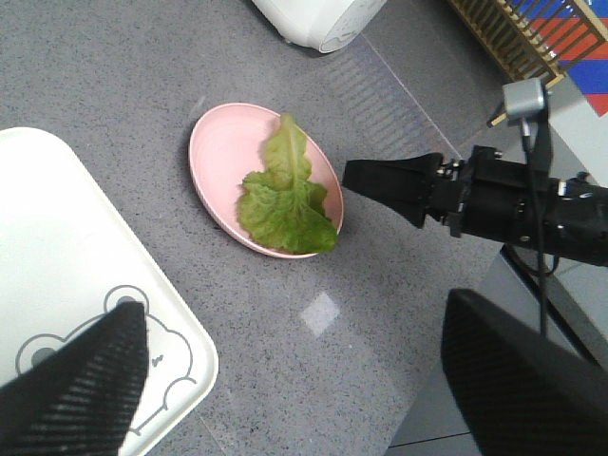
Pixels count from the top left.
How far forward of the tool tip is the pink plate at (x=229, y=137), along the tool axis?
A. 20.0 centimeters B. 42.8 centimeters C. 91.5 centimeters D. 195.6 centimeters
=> B. 42.8 centimeters
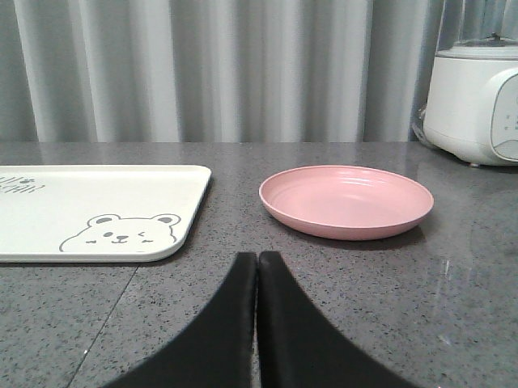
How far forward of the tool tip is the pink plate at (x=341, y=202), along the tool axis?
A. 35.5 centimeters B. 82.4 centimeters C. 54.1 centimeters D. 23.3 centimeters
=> A. 35.5 centimeters
